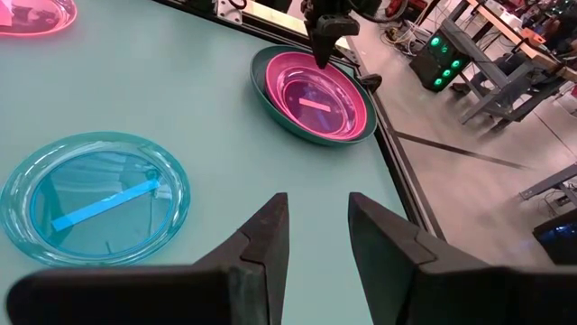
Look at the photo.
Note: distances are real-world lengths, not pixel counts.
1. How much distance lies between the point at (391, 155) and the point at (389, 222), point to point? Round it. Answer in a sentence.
It's about 49 cm.
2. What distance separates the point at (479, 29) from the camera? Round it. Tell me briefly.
344 cm from the camera.
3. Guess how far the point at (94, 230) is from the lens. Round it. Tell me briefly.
27 cm.
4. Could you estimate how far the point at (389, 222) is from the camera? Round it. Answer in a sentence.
I'd estimate 8 cm.
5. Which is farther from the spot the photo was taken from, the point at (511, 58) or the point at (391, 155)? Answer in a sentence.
The more distant is the point at (511, 58).
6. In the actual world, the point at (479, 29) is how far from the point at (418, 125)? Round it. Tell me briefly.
About 172 cm apart.
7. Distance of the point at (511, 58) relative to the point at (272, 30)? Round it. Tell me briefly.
Straight line: 330 cm.
